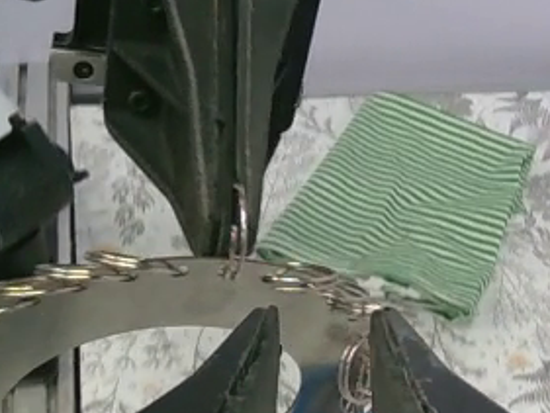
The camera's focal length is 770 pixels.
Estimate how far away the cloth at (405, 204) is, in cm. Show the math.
True size ≈ 18.9 cm
Edges: (316, 170), (502, 242)
Size in the image = √((502 − 316)² + (242 − 170)²) = 199 px
Distance from the camera = focal length × true size / size in the image = 770 × 18.9 / 199 = 73.1 cm
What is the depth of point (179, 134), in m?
0.19
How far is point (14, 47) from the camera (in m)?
0.80
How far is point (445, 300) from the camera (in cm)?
62.8
